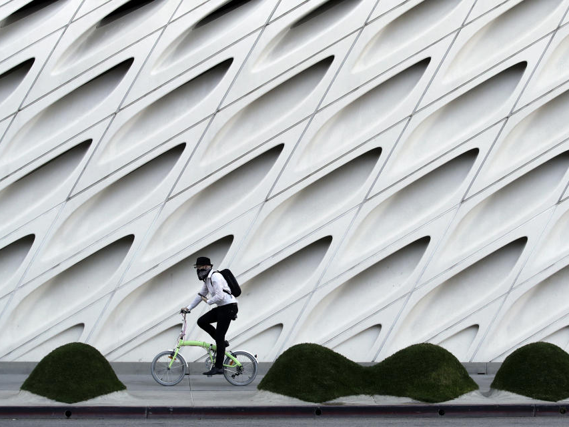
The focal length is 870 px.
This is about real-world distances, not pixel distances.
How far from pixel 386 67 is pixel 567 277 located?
5.36 metres

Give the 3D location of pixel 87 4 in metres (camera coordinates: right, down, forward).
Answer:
(-3.70, -3.93, 16.39)

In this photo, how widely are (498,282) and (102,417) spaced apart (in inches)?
338

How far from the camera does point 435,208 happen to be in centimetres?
1654

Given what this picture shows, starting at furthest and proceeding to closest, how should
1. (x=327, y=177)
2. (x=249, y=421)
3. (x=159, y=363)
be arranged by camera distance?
(x=327, y=177), (x=159, y=363), (x=249, y=421)

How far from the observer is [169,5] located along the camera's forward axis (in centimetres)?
1646

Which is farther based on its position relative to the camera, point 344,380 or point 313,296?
point 313,296

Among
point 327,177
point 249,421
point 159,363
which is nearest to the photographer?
point 249,421

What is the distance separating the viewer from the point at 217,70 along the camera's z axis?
16.8 m

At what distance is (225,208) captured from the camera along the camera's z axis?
1650 centimetres

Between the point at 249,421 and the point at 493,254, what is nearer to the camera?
the point at 249,421

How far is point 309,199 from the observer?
1667cm

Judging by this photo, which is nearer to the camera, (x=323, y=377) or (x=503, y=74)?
(x=323, y=377)

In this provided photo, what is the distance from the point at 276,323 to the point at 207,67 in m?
4.96

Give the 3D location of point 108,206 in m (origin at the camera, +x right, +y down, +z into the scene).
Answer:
(-3.31, -0.13, 16.38)

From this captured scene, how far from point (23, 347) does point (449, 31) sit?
32.5ft

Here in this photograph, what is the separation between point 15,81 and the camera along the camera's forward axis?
16.6 metres

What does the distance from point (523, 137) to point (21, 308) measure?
32.9 feet

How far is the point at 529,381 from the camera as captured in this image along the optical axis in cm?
1202

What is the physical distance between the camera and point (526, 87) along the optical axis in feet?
54.3

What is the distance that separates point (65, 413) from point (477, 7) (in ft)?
35.0

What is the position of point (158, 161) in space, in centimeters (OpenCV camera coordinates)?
(-239, -98, 1653)

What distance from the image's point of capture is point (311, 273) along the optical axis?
1647 centimetres
